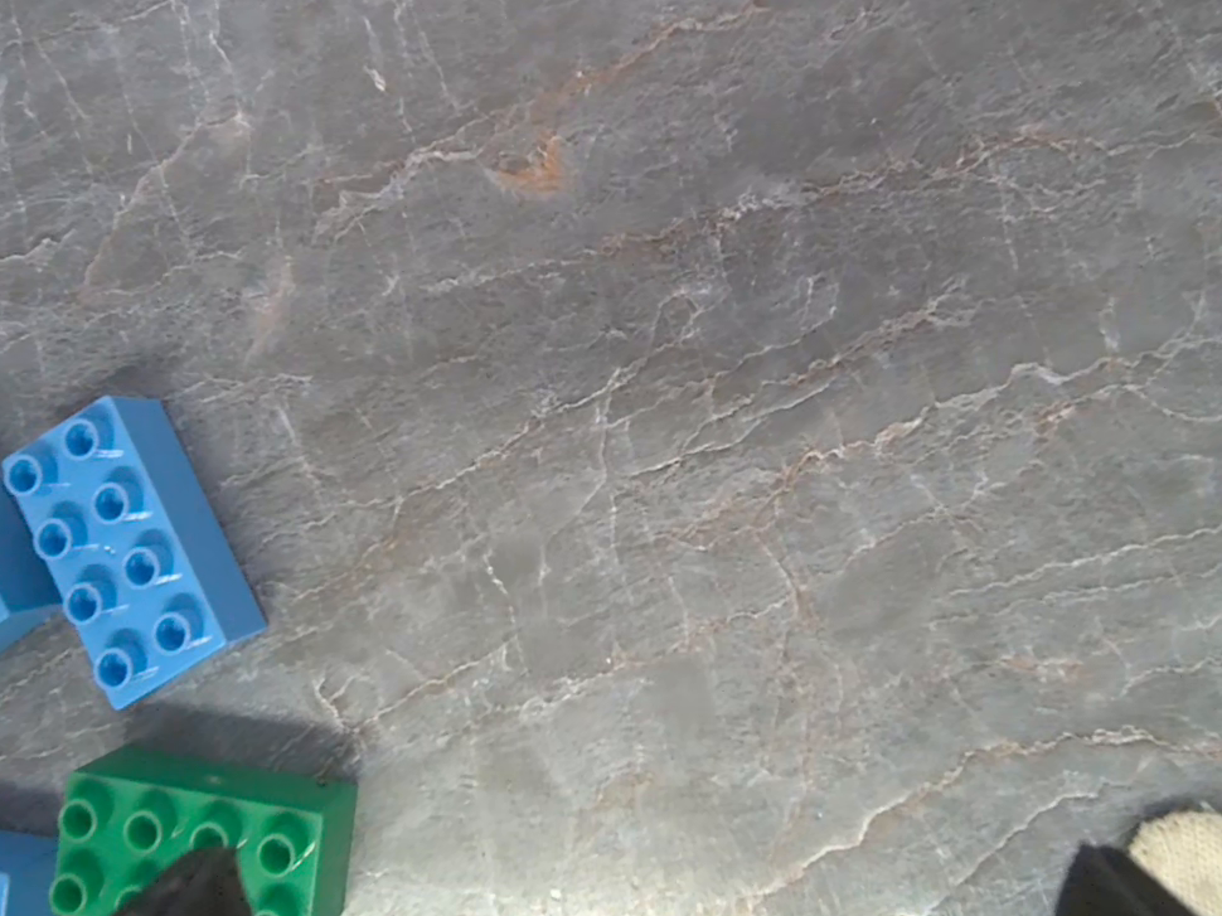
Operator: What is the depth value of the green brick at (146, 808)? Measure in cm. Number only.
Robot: 19.7
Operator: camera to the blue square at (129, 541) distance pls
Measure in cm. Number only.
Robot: 20.3
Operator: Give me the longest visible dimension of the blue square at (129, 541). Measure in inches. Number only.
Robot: 2.5
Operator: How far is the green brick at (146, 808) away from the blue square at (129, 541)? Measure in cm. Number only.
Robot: 5.8
